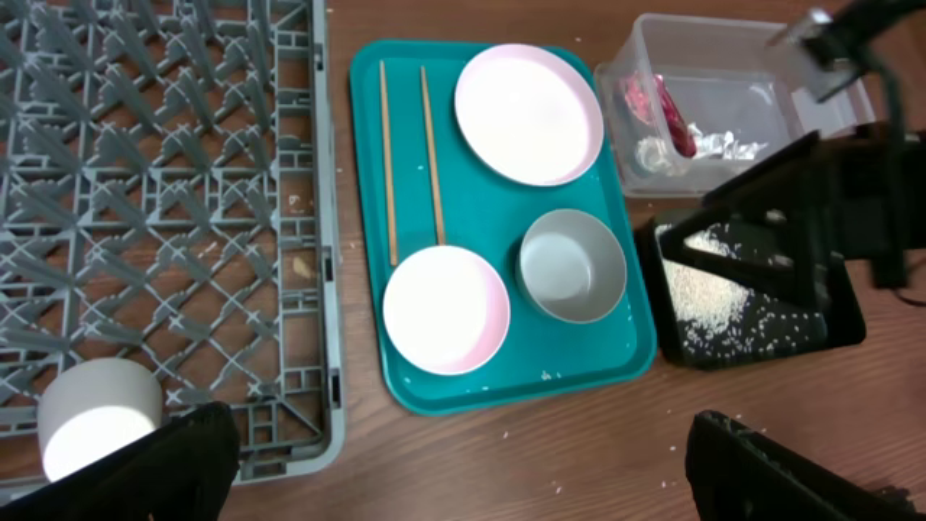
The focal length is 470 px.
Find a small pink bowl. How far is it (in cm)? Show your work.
Position in the image: (444, 301)
Edges: (447, 246), (447, 374)
Size in the image = 374 − 246 = 128 px
True size ≈ 11.9 cm
Distance from the camera = focal length × true size / size in the image = 470 × 11.9 / 128 = 43.7 cm
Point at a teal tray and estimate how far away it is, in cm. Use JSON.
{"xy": [557, 356], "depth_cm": 50.2}
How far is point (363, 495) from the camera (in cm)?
42.3
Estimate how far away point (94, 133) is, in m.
0.433
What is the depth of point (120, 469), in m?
0.065
